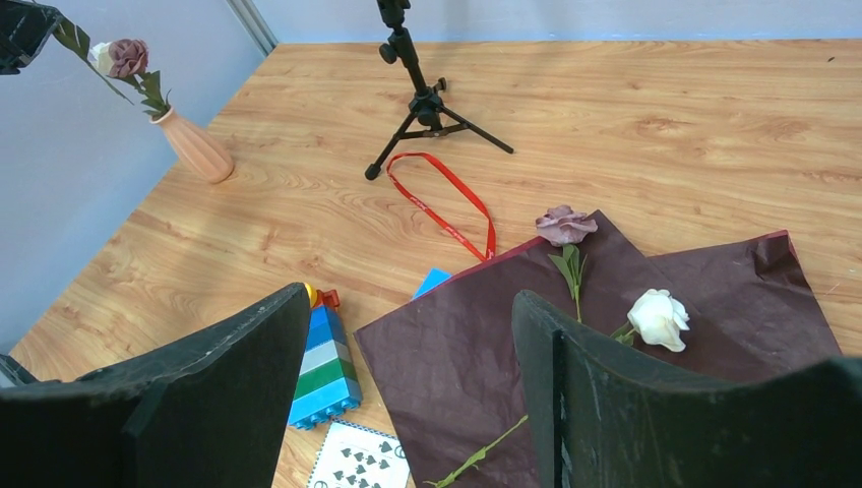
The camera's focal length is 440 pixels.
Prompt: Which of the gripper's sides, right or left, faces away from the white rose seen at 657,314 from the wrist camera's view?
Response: left

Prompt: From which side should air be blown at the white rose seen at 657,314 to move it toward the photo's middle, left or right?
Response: right

